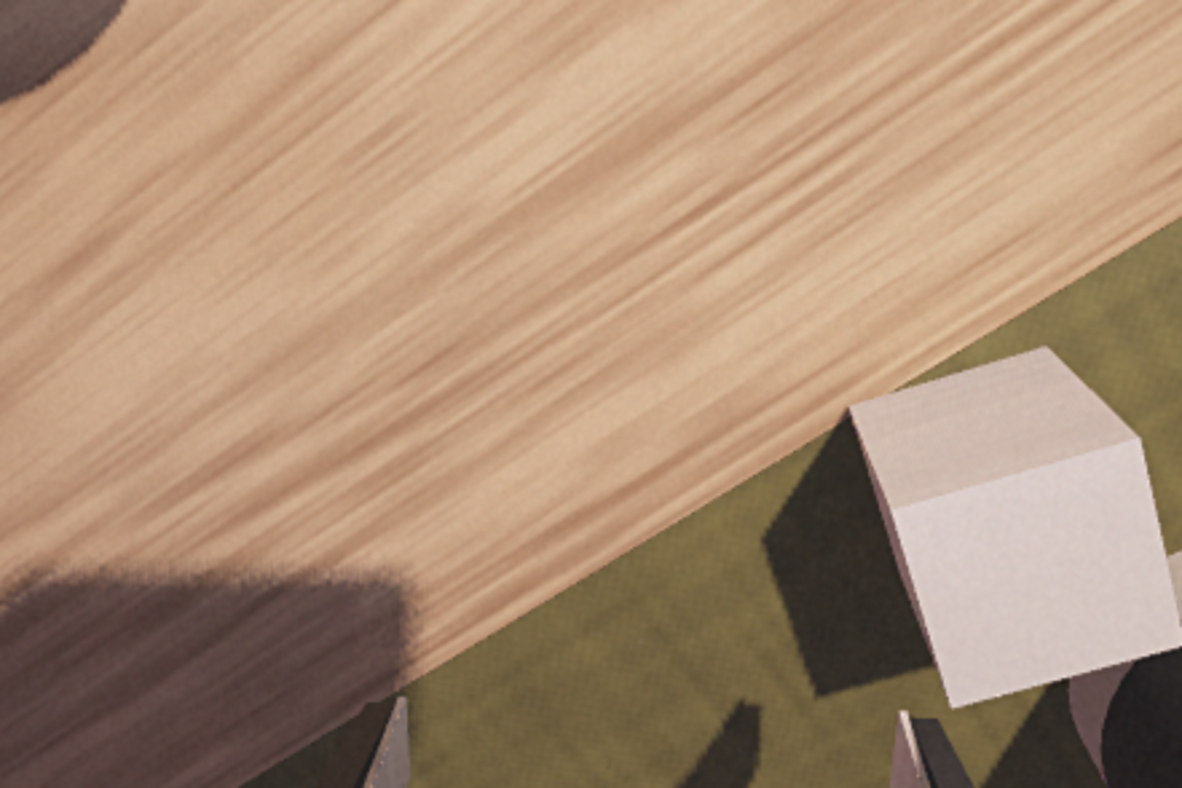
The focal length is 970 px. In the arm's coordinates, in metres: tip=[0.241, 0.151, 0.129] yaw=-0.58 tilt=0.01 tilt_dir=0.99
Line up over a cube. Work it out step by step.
Cube: pixel (1019, 526)
Going straight down, the gripper lands at: (658, 565)
Offset right in the image: about 0.051 m
Offset up in the image: about 0.032 m
Image right, in the arm's axes = (cos(yaw), sin(yaw)) = (cos(-0.58), sin(-0.58)) = (0.836, -0.548)
Image up, in the arm's axes = (-sin(yaw), cos(yaw)) = (0.548, 0.836)
Move = offset right * image right + offset up * image up = 0.051 * (0.836, -0.548) + 0.032 * (0.548, 0.836) = (0.060, -0.001) m
New position = tip + move = (0.241, 0.151) + (0.060, -0.001) = (0.301, 0.150) m
Distance to move = sqrt(0.060^2 + (-0.001)^2) = 0.060 m
Lined up before the move (within 0.02 m)? 0.060 >= 0.02, so no
